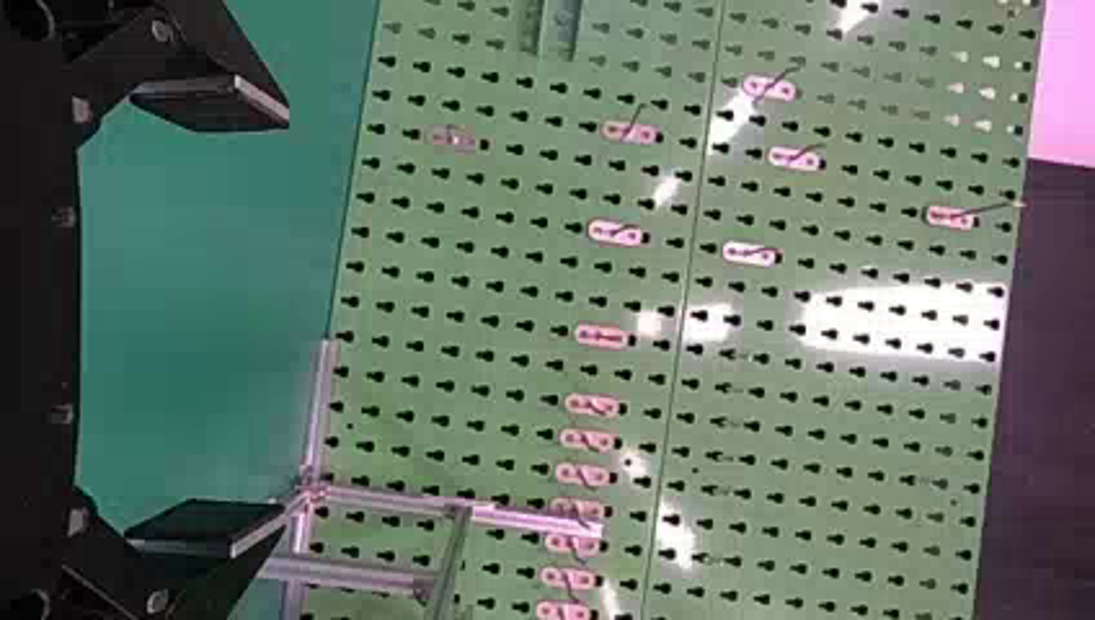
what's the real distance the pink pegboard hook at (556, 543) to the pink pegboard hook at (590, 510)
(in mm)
About 68 mm
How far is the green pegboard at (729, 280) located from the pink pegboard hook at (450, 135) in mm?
About 455 mm
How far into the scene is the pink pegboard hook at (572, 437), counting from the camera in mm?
About 799 mm
